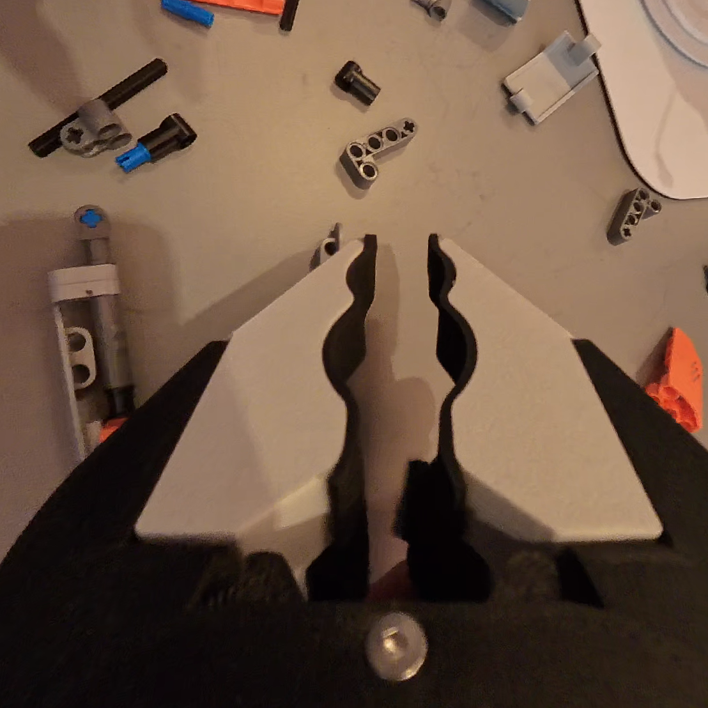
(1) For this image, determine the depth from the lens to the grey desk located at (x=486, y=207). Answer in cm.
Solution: In camera coordinates, the grey desk located at (x=486, y=207) has a depth of 19.4 centimetres.
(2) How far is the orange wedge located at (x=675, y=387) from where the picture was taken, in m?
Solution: The estimated depth of the orange wedge located at (x=675, y=387) from the camera is 0.192 metres.
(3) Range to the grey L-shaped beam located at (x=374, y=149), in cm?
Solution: The range from the camera to the grey L-shaped beam located at (x=374, y=149) is 17.8 centimetres.
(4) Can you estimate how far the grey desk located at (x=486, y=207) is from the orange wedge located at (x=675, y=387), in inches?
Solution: The vector from the orange wedge located at (x=675, y=387) to the grey desk located at (x=486, y=207) has a length of 4.0 inches.
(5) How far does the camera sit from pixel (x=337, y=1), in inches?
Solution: Looking through the camera, pixel (x=337, y=1) is about 7.2 inches away.
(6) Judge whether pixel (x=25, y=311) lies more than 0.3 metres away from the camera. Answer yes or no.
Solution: no
